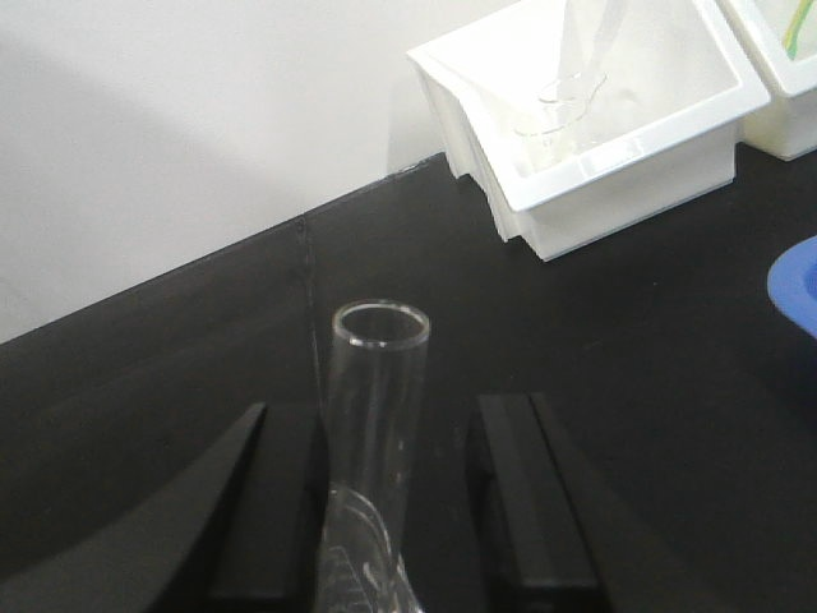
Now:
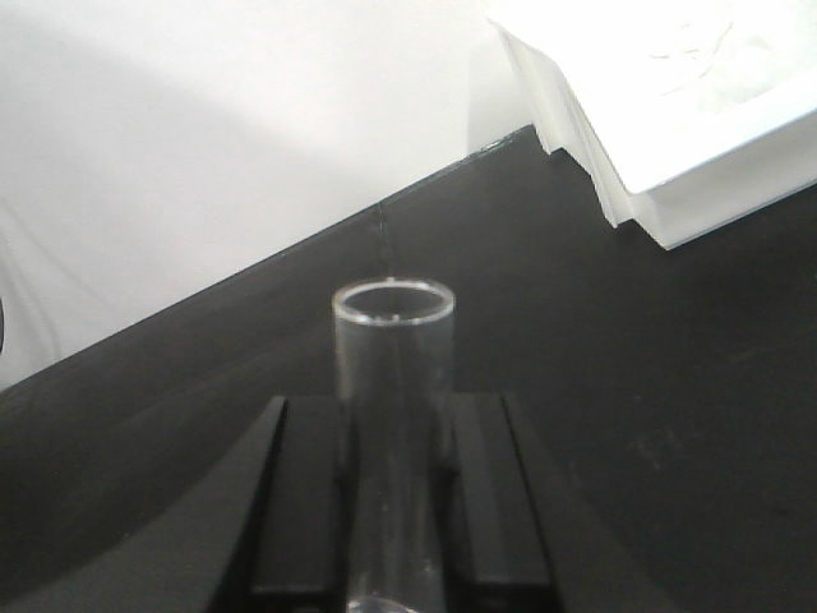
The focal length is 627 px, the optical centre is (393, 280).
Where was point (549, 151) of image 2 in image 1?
[457, 176]
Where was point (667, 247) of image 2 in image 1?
[545, 259]
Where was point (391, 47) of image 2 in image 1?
[320, 74]
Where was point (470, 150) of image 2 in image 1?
[389, 171]
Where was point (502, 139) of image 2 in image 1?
[417, 163]
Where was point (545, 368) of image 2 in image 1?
[441, 356]
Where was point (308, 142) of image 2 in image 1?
[238, 154]
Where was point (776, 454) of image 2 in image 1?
[610, 415]
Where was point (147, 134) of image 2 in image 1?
[80, 137]
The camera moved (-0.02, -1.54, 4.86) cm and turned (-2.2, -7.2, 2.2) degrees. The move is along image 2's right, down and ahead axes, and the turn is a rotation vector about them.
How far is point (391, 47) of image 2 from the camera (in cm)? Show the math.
Match in image 1: (320, 74)
Lens distortion: small
Corrected for the turn = (320, 74) rotated by (2.2, 7.2, -2.2) degrees = (390, 50)
Parallax in y = 50 - 47 = 3 px, too small to triangulate
Depth ≈ 53.0 cm
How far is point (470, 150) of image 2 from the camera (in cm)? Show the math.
Match in image 1: (389, 171)
Lens distortion: small
Corrected for the turn = (389, 171) rotated by (2.2, 7.2, -2.2) degrees = (464, 144)
Parallax in x = 464 - 470 = -6 px, too small to triangulate
Depth ≈ 57.9 cm
